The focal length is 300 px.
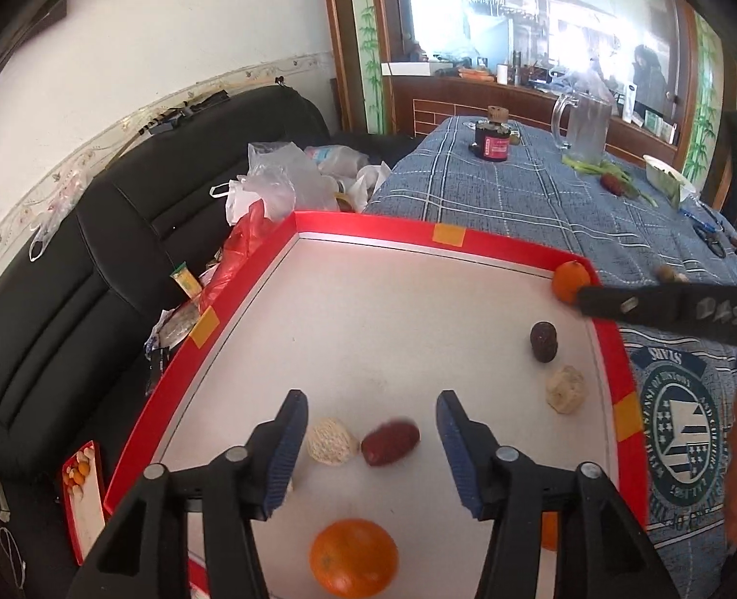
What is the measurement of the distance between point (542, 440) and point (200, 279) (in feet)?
2.968

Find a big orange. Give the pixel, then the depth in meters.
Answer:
(353, 558), 0.074 meters

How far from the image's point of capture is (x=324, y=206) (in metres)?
0.730

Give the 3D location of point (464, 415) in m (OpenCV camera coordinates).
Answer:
(0.032, 0.039, 0.092)

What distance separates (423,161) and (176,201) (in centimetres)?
74.1

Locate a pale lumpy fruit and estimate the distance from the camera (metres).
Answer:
(329,441), 0.121 metres

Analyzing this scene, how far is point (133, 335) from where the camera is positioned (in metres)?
0.636

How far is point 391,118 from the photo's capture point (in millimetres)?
1184

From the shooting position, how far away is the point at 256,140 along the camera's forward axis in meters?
0.913

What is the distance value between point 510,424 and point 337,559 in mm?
111

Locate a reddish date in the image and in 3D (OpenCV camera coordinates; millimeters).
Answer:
[389, 441], at (9, 63, 123)

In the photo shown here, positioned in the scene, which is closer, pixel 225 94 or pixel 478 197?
pixel 478 197

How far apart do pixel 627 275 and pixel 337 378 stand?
0.293 m

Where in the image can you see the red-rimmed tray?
[375, 228]

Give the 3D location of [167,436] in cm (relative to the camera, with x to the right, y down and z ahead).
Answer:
(-11.5, 7.6, 12.9)

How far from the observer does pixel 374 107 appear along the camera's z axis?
4.204 feet

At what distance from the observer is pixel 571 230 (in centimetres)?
27.1

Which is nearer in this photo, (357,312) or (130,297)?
(357,312)

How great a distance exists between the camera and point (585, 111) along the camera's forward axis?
33.8cm

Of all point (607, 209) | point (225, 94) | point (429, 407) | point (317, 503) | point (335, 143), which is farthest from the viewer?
point (335, 143)

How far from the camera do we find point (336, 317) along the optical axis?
0.643 ft
